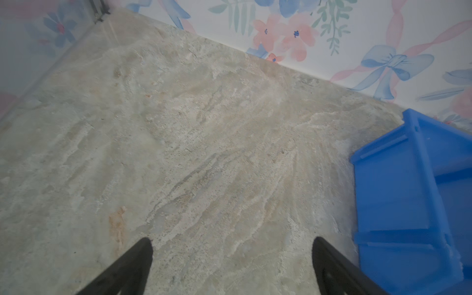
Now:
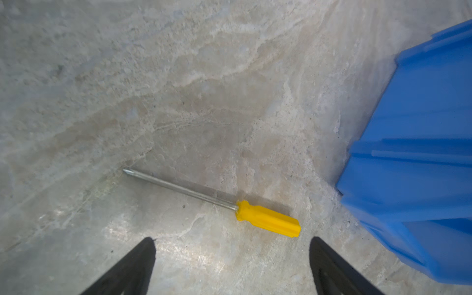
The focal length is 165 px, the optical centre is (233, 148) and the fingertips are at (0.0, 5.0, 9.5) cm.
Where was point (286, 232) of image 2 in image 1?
out of view
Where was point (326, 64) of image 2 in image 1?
[307, 191]
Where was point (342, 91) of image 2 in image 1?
[326, 201]
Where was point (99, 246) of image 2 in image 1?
out of view
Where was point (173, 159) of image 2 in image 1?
out of view
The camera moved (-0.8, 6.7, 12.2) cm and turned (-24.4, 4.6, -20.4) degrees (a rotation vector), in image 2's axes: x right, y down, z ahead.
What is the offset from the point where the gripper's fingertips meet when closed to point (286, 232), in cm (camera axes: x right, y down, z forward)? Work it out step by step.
In image 1: out of view, so can't triangulate
Estimated depth ~ 15.9 cm
Right of the camera ~ 5.1 cm
Down from the camera ~ 7.6 cm
Offset = (right, down, depth) - fingertips = (5.1, 7.6, 15.9) - (0.0, 5.0, 9.5) = (5.1, 2.6, 6.4) cm
Would the fingertips close on that exact spot? no
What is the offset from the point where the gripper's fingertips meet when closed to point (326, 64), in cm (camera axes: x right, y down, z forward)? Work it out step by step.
In image 1: (307, 191)
Lens distortion: small, but non-square pixels can throw off triangulation
Estimated depth ~ 18.1 cm
Right of the camera ~ 10.2 cm
Down from the camera ~ -8.6 cm
Offset = (right, down, depth) - fingertips = (10.2, -8.6, 18.1) - (0.0, 5.0, 9.5) = (10.2, -13.6, 8.6) cm
Would the fingertips close on that exact spot? no
